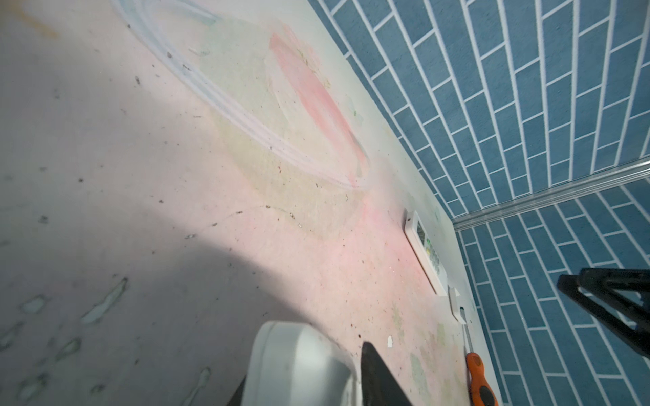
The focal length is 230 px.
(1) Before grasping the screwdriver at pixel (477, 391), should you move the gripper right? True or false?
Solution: true
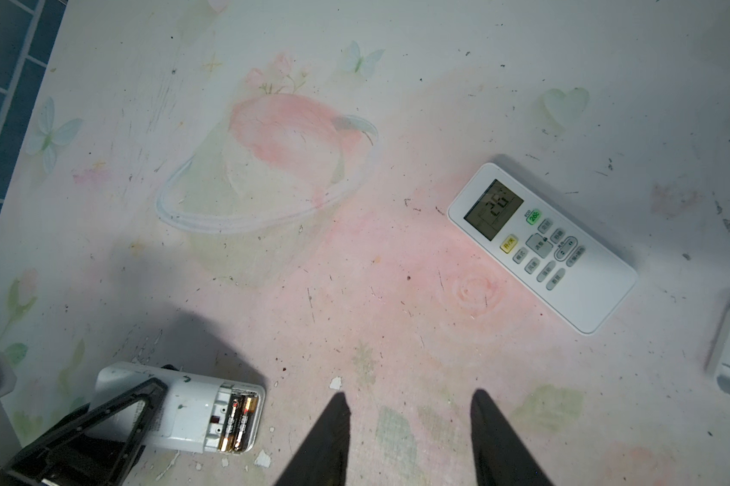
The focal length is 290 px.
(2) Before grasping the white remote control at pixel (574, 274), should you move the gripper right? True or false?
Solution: true
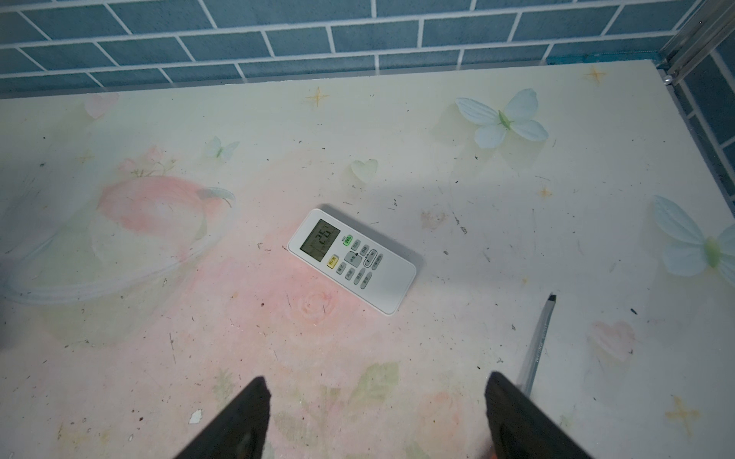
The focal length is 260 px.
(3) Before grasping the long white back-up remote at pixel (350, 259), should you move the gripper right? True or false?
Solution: false
